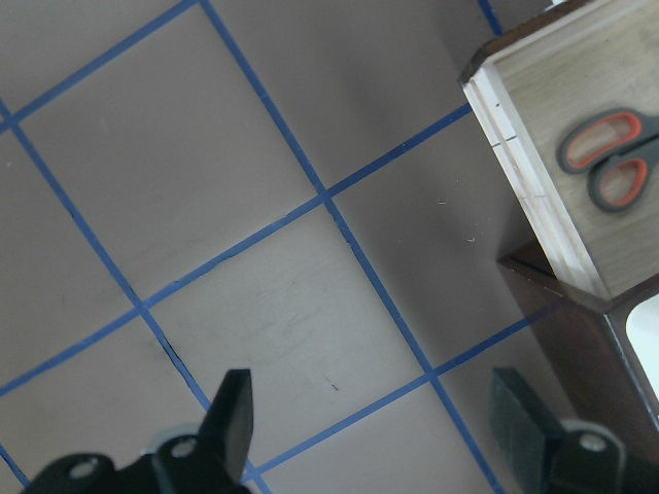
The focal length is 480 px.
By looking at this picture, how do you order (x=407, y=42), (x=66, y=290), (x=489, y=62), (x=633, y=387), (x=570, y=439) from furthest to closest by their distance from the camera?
(x=66, y=290) > (x=407, y=42) > (x=489, y=62) > (x=633, y=387) > (x=570, y=439)

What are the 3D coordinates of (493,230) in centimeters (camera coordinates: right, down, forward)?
(17.4, -1.7, 51.8)

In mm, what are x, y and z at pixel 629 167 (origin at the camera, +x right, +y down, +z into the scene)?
(239, -64, 384)

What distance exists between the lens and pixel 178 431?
20.83 inches

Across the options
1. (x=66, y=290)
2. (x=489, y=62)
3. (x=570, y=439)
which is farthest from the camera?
(x=66, y=290)

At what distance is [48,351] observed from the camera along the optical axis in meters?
0.537

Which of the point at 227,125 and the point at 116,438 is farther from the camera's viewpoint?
the point at 116,438

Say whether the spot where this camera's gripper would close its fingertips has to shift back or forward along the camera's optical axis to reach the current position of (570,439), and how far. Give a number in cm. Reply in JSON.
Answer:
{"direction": "back", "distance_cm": 5.3}

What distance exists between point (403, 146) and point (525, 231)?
162 millimetres

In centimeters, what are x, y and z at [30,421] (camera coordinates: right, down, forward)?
(-35.0, 20.3, 54.6)

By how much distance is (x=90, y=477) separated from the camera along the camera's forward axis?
94 millimetres

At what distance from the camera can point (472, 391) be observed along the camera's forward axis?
21.21 inches

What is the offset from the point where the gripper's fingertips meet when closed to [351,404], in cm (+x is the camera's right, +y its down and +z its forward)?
(0.8, 12.3, 38.1)

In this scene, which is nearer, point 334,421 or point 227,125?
point 227,125

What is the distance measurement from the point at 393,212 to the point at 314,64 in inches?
6.95

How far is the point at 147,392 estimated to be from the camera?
54.0 cm

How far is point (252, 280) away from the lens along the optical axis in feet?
1.721

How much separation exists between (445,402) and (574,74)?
359mm

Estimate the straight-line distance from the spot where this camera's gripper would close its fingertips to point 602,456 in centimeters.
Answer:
7.6

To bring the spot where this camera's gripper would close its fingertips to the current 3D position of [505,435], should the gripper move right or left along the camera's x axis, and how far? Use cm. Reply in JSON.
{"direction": "right", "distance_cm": 3.8}

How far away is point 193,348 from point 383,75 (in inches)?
14.26

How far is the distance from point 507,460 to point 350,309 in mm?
255

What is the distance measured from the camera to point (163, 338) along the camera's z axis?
533mm

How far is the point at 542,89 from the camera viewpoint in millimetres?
386

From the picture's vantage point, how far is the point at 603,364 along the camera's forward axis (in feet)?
1.217

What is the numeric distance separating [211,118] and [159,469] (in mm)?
454

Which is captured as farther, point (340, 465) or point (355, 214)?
point (340, 465)
